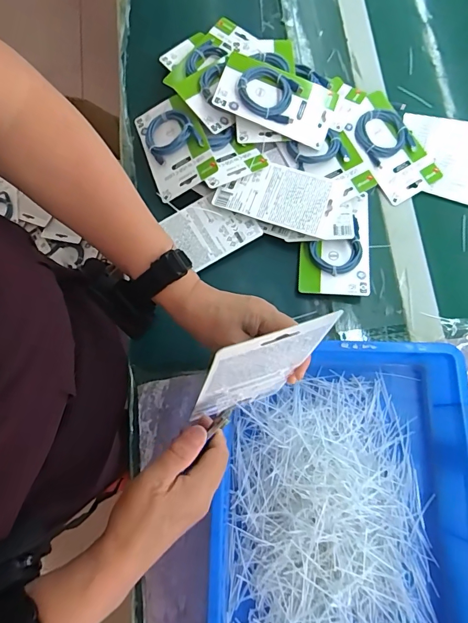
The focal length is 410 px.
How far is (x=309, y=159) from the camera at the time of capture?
613mm

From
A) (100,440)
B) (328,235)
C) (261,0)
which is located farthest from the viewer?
(261,0)

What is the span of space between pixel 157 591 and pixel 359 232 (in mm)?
543

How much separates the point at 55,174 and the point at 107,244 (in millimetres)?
70

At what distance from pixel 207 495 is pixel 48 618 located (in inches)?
5.23

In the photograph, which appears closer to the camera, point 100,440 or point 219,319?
point 219,319

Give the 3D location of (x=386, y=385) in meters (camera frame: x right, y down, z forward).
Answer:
(0.202, 0.099, 0.538)

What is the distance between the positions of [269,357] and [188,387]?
0.893 feet

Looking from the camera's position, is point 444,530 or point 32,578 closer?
point 32,578

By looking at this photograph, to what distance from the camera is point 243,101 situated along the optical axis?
0.603 m

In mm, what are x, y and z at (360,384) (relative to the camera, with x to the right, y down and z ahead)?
(168, 97, 537)

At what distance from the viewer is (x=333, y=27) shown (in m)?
0.751

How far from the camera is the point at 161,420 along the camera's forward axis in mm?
544

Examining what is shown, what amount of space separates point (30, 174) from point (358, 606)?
0.553 m

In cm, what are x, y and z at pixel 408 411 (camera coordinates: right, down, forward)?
(22.7, 13.0, 52.9)

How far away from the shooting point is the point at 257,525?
0.480 m

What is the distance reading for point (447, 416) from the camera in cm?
48.4

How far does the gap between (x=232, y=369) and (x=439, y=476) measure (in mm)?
351

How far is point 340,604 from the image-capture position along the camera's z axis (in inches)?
18.13

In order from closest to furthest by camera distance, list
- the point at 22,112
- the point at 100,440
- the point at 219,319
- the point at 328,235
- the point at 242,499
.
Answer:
the point at 22,112 → the point at 219,319 → the point at 100,440 → the point at 242,499 → the point at 328,235

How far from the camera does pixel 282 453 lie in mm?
490

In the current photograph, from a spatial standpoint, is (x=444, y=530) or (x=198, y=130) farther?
(x=198, y=130)

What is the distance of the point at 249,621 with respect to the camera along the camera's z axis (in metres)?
0.464
